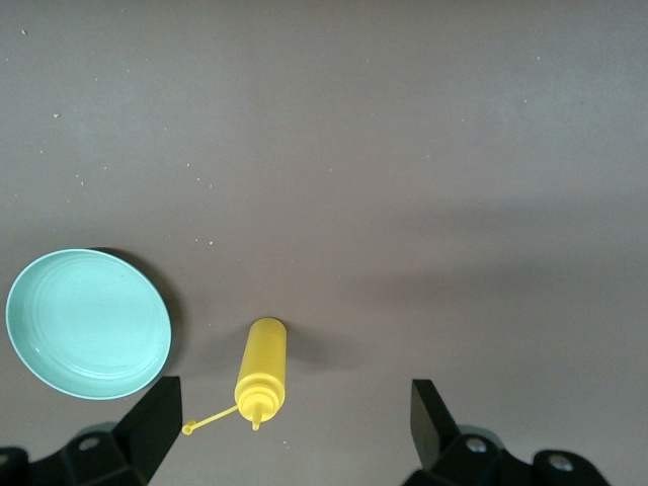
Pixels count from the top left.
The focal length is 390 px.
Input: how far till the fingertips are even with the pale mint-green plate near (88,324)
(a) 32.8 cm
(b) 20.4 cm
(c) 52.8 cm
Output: (a) 32.8 cm
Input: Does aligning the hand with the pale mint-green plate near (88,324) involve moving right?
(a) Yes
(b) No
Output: (b) No
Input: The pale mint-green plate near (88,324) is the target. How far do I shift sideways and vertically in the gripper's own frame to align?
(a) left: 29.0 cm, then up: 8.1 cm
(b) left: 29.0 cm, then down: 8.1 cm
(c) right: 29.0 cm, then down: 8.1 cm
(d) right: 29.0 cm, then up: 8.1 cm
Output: (b) left: 29.0 cm, then down: 8.1 cm
